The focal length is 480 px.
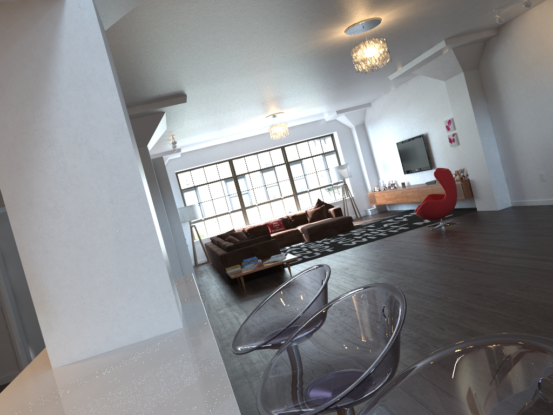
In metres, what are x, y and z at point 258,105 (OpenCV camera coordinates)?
(-0.34, -1.90, 8.90)

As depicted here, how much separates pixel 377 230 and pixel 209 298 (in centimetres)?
416

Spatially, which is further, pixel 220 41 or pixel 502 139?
pixel 502 139

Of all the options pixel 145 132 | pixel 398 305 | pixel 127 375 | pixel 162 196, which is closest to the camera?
pixel 398 305

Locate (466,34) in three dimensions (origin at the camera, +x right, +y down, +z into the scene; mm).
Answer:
(3057, -2771, 7690)

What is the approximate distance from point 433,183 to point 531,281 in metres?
6.41

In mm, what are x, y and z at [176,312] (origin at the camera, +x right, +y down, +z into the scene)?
(-474, 497, 2280)

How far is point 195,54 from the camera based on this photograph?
16.7 feet

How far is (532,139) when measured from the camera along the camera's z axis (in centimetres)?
774

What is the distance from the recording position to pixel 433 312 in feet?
13.6

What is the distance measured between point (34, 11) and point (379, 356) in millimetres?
2105

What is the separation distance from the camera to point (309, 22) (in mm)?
5060

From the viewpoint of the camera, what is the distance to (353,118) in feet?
43.7

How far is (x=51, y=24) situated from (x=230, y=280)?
6392 millimetres

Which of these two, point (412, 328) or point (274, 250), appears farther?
point (274, 250)

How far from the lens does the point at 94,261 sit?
221 cm

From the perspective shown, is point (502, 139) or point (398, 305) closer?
point (398, 305)

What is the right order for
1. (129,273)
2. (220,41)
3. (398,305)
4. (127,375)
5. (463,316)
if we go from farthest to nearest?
(220,41) > (463,316) > (129,273) > (127,375) > (398,305)

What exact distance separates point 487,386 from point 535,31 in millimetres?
7715

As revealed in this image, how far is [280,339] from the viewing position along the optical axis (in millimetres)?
1781

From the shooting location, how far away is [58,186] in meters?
2.18

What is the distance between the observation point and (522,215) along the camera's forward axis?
24.4 feet

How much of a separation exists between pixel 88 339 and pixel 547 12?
24.5 ft
